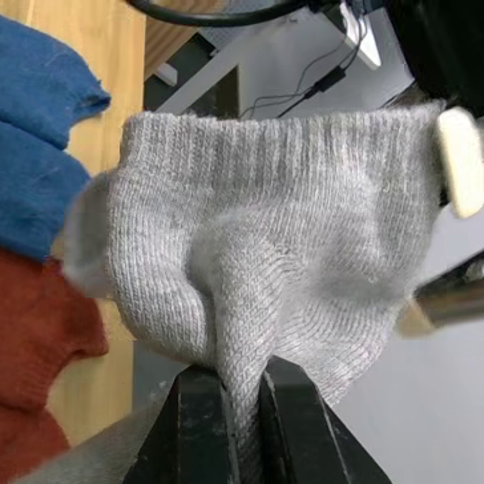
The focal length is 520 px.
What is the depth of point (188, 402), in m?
0.079
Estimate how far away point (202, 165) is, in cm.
11.1
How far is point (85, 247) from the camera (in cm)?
13.5
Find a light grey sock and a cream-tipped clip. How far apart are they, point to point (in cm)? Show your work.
Light grey sock: pixel (271, 265), depth ≈ 10.1 cm
Cream-tipped clip: pixel (458, 144), depth ≈ 10.9 cm
Difference in the image plane ≈ 4.9 cm
Depth difference = 10.9 - 10.1 = 0.8 cm
Total distance = sqrt(difference in the image plane^2 + depth difference^2) = sqrt(4.9^2 + 0.8^2) = 5.0 cm
